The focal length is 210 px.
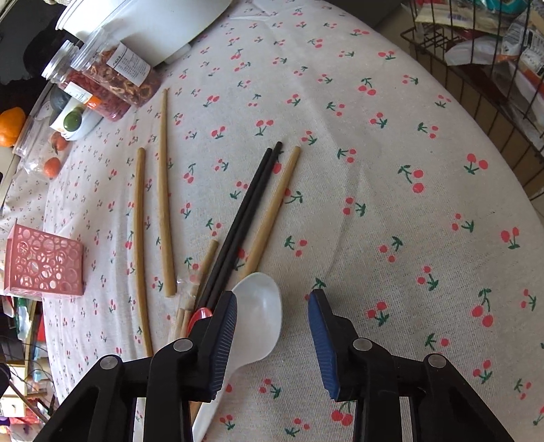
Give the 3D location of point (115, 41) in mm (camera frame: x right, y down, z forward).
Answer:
(-186, -220, 189)

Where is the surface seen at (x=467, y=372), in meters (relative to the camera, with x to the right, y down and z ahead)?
(0.095, 0.070, 0.080)

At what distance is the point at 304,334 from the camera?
125mm

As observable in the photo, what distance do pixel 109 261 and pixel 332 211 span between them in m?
0.217

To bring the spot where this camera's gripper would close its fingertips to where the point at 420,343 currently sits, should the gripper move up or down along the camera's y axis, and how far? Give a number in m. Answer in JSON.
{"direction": "down", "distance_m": 0.019}

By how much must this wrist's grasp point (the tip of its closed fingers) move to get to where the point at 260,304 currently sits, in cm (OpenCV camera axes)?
(-0.8, 0.4, 0.2)

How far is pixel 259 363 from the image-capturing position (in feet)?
0.427

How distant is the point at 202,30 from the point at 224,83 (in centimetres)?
13.4

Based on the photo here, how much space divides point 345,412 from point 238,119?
21.3 cm

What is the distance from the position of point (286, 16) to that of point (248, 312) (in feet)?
0.967

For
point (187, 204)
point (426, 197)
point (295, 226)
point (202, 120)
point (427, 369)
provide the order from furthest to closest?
point (202, 120), point (187, 204), point (295, 226), point (426, 197), point (427, 369)

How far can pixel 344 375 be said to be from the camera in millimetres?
67

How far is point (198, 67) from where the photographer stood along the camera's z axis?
9.45 inches

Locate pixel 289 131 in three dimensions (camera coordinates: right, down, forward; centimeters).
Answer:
(1.1, -6.7, 16.5)

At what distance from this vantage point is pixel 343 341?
0.081 meters

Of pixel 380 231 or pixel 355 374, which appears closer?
pixel 355 374

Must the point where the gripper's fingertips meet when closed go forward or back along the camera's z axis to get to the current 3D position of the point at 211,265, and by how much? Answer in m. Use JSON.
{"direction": "forward", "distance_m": 0.033}

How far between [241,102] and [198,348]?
7.37 inches

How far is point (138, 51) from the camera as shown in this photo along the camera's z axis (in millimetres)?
227

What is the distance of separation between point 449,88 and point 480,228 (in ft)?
0.955

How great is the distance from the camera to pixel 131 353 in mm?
173

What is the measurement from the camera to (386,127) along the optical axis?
0.442ft

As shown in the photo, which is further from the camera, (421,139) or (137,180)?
(137,180)

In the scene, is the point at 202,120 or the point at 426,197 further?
the point at 202,120

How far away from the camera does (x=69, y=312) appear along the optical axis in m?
0.238

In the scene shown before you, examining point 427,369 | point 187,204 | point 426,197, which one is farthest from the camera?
point 187,204

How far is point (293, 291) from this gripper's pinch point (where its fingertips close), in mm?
12
